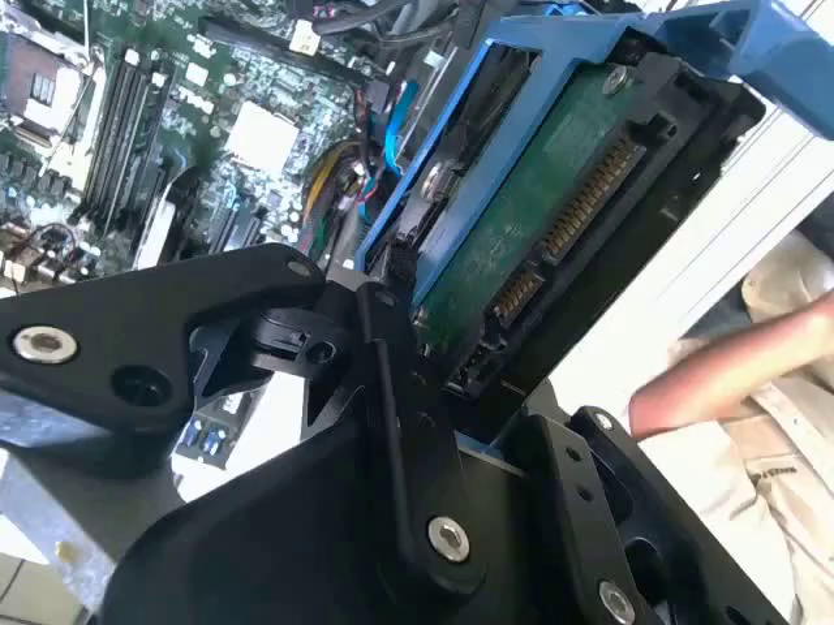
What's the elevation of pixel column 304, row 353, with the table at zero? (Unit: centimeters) 32.7 cm
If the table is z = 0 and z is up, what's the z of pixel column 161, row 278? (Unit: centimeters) 34.2 cm
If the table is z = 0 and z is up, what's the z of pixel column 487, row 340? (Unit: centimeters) 33.0 cm
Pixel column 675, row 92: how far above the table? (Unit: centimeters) 32.7 cm
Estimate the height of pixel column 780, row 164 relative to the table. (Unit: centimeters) 0.0 cm
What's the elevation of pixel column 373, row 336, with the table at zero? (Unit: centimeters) 33.7 cm
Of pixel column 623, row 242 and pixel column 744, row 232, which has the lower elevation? Pixel column 744, row 232
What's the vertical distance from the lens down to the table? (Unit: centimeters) 41.7 cm
